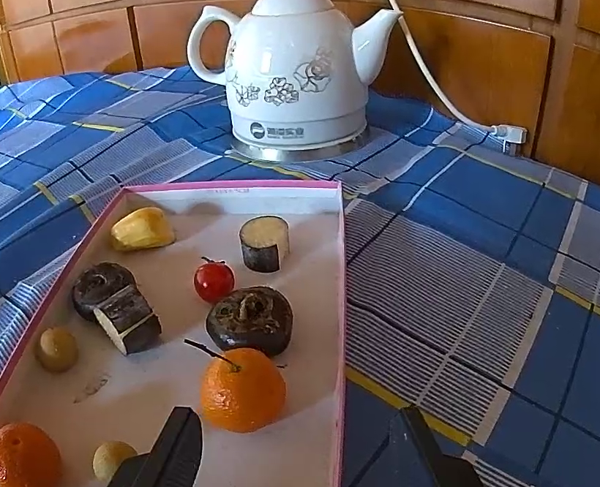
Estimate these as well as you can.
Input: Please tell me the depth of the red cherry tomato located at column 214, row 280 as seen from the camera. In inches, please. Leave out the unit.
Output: 11
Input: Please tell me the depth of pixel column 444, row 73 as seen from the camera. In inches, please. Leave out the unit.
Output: 20
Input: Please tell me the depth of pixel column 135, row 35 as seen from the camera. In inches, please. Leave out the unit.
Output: 32
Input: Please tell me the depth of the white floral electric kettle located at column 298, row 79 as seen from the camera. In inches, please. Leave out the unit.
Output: 16
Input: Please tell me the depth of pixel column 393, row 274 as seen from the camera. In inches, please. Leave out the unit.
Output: 12
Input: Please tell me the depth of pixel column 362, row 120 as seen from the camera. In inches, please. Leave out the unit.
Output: 19
